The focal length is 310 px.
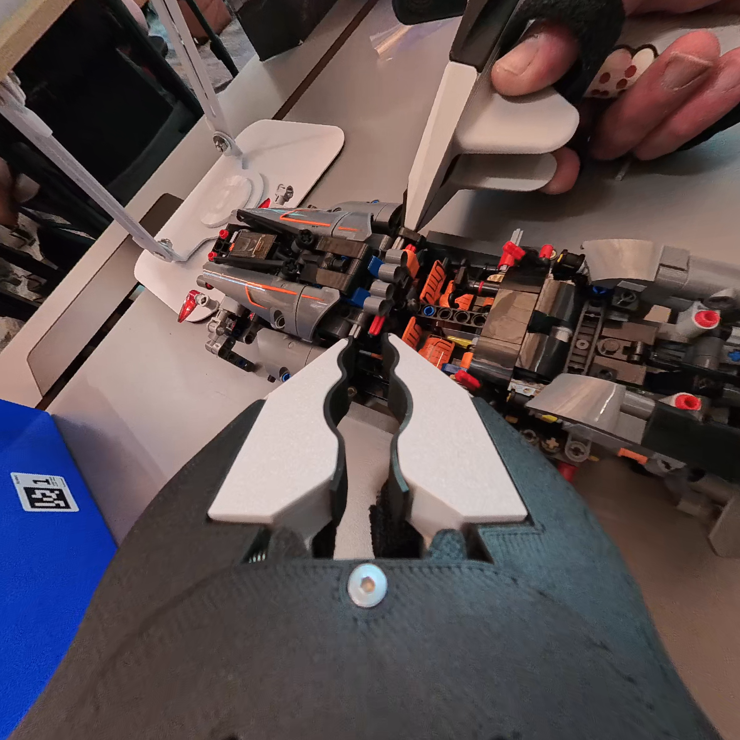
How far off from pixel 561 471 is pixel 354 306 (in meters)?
0.11

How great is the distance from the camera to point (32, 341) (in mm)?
370

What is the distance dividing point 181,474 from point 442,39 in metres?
0.41

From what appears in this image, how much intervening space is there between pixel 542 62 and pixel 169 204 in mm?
400

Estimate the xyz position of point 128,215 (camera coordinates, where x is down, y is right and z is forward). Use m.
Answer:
(-0.119, -0.186, 0.239)

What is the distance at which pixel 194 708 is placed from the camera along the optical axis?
0.04 meters

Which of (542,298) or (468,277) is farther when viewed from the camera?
(468,277)

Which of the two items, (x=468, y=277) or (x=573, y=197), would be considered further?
(x=573, y=197)

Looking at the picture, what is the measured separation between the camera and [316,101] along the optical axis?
1.077 ft

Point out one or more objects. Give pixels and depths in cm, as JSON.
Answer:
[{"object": "lego car model", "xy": [520, 312], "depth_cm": 12.7}, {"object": "grey table", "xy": [160, 400], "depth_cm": 24.8}, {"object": "blue box", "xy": [40, 560], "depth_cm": 16.6}]

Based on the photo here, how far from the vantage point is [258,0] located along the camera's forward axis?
0.36 metres

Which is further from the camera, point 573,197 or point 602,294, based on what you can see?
point 573,197

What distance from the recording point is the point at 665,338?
11.7cm

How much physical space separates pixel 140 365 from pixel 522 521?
31.8cm

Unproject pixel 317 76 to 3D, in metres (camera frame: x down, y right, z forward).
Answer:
(-0.329, -0.059, 0.347)

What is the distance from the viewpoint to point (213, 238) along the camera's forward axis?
29.3 cm

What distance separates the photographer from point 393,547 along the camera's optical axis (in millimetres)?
146

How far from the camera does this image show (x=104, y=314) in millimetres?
331
